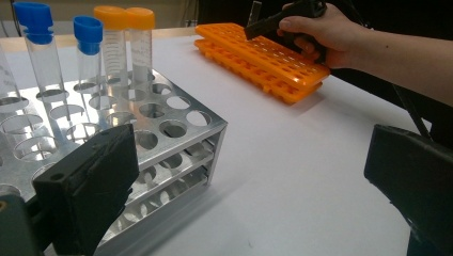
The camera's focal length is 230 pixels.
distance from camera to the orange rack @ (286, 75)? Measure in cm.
35.4
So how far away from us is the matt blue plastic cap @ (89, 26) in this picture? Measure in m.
0.138
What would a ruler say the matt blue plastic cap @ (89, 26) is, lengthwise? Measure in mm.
23
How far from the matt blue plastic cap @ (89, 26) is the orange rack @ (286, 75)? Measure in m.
0.279
